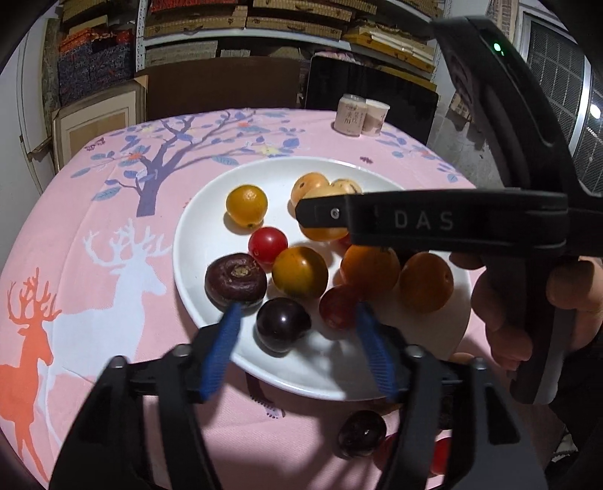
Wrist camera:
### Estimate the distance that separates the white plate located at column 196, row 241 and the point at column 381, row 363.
Around 151mm.

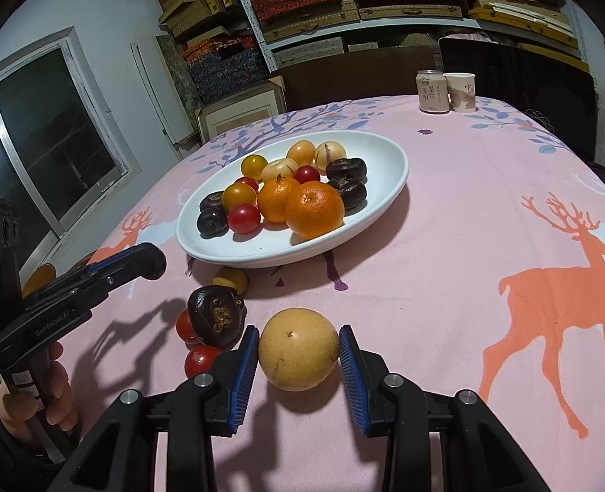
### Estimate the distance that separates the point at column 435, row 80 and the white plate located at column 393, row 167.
Around 327mm.

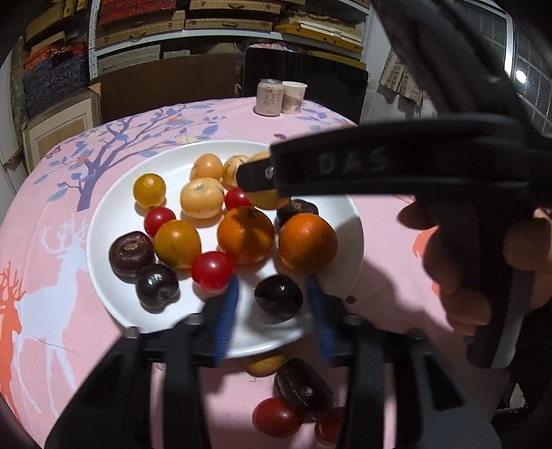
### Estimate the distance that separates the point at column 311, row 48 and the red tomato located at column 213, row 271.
Around 1633mm.

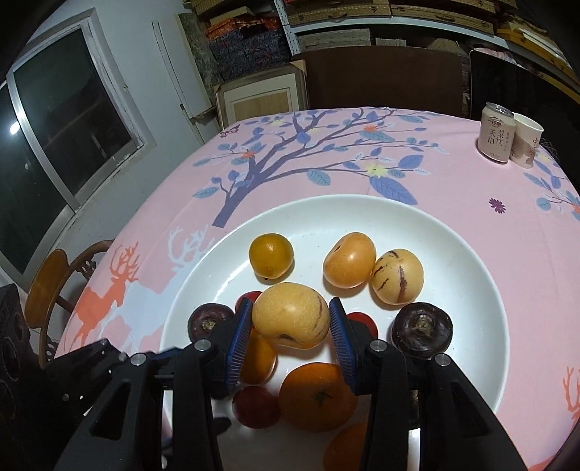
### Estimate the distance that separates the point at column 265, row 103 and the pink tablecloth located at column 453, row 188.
Around 1234mm.

